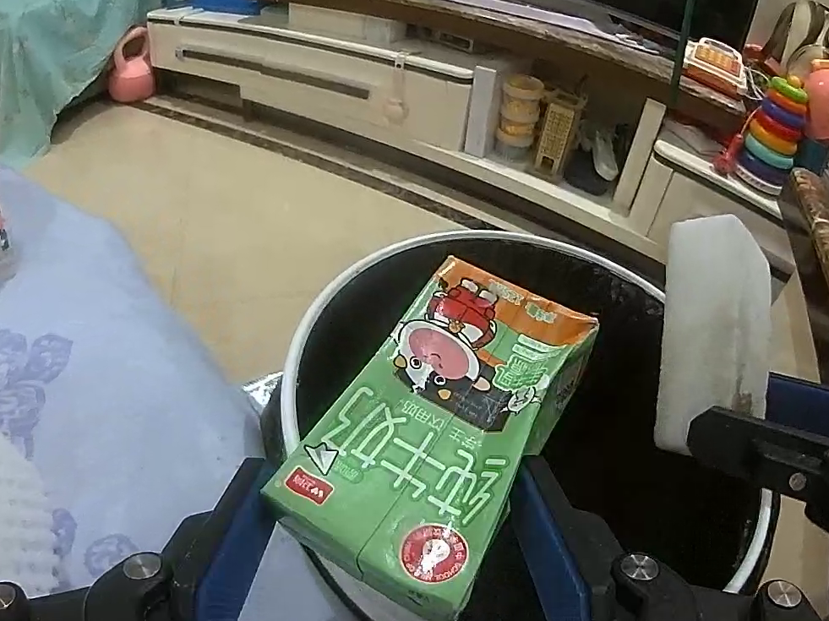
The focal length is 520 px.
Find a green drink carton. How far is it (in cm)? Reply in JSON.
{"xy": [397, 487], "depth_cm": 10.2}
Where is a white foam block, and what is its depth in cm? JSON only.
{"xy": [717, 311], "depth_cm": 14.2}
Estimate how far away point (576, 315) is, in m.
0.13
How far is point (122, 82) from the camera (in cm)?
141.9
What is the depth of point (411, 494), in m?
0.10
